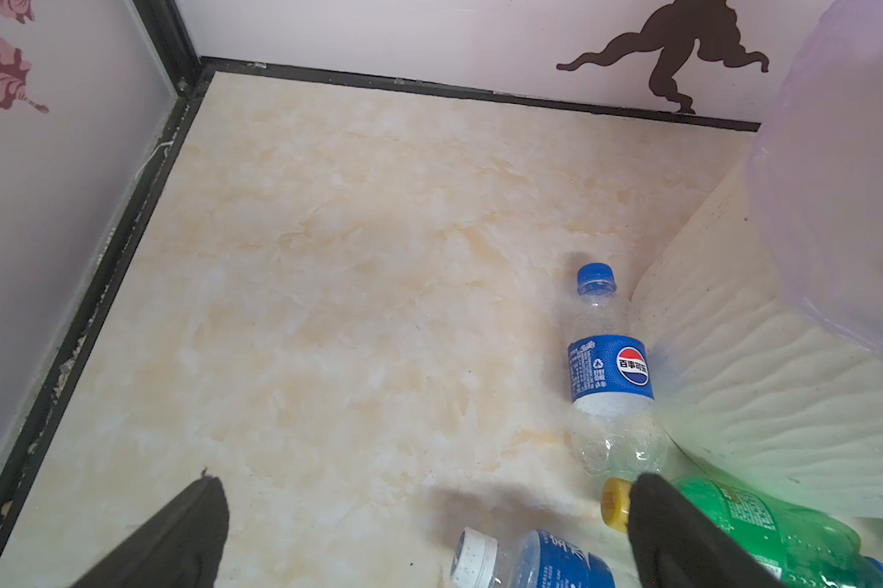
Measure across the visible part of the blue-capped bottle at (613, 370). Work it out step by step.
Actual size ≈ 5.5 cm
Opposite edges: (570, 382), (646, 362)
Size in the image = √((646 − 570)² + (382 − 362)²) = 79 px
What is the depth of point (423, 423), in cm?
33.6
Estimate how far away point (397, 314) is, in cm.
37.8
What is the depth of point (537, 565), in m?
0.252
